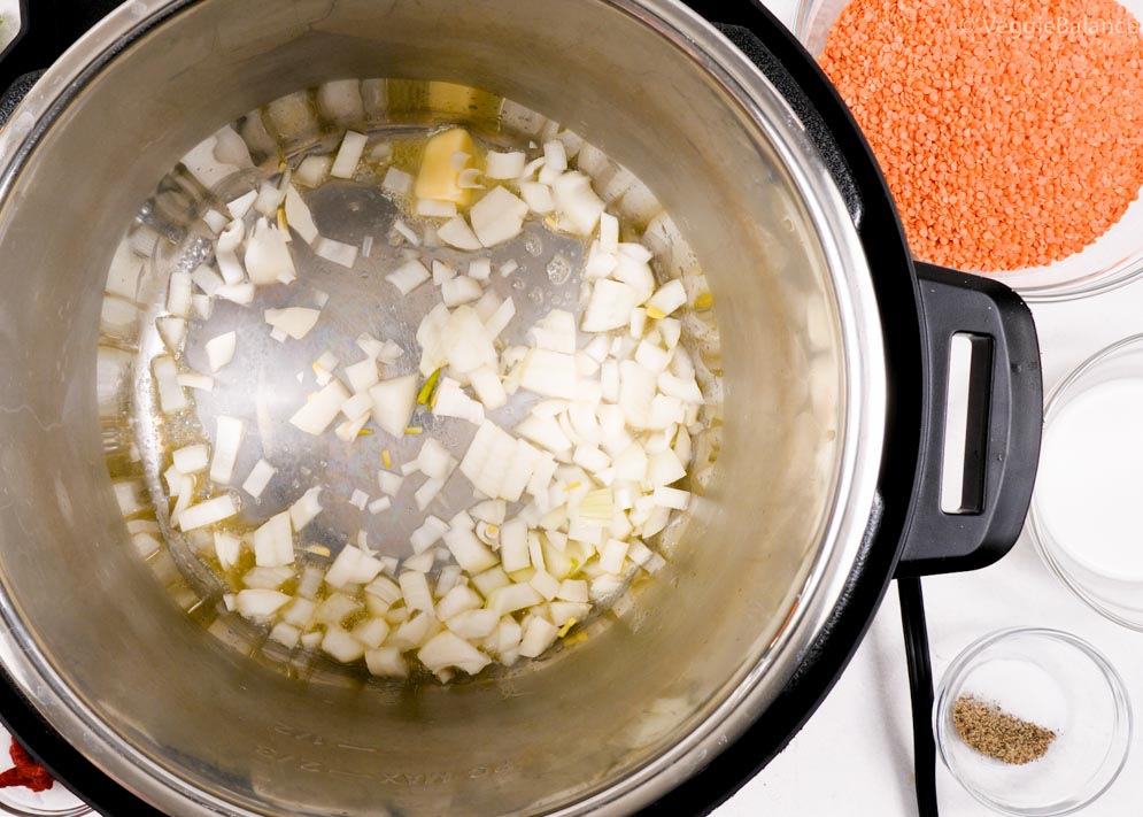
Farther one, the black plastic handle near (986, 424) or the onion piece near (452, 654)?
onion piece
Give the true size of the black plastic handle near (986, 424) along its longest axis. I need it in centimetres. Round it.
8
Not the pixel distance, the real one: how far is the black plastic handle near (986, 424) from the onion piece near (452, 654) (centimetres)? Round it.
19
